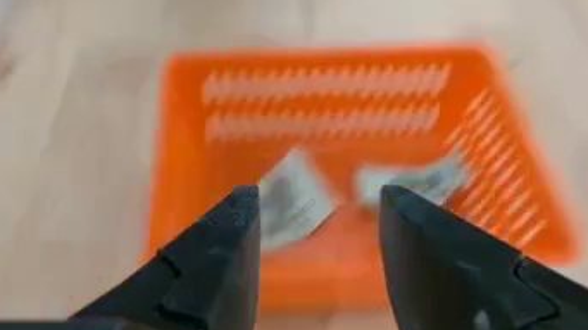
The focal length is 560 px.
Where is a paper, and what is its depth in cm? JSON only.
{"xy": [297, 201], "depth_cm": 25.6}
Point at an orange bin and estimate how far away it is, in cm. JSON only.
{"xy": [369, 106], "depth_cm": 27.8}
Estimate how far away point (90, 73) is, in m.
0.331
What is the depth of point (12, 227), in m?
0.261
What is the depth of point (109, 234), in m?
0.259
